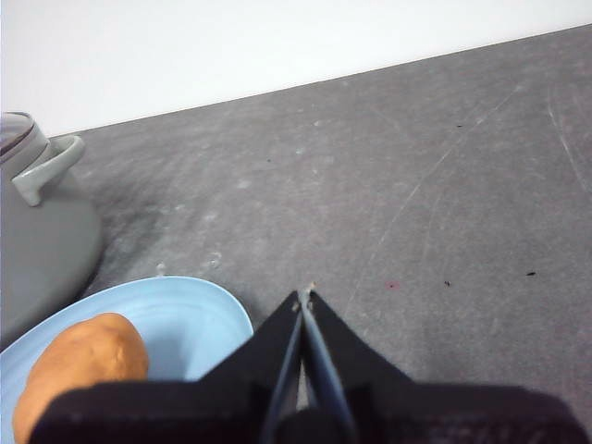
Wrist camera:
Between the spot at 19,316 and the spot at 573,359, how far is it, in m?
approximately 0.357 m
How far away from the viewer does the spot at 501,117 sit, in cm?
approximately 46.2 cm
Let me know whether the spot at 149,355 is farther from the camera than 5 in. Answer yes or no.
yes
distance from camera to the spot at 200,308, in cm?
approximately 30.7 cm
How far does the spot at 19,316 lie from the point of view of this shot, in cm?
approximately 30.3 cm
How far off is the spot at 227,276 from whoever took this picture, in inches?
approximately 13.7 in
